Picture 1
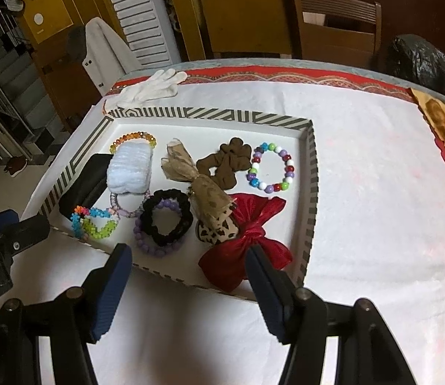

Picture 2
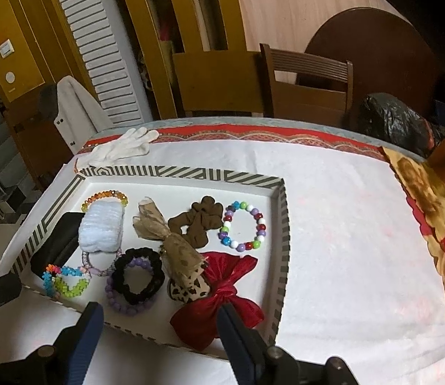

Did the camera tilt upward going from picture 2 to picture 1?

no

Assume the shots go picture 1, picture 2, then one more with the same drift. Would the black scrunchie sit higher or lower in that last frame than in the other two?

lower

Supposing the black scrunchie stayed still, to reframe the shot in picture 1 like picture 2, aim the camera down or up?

up

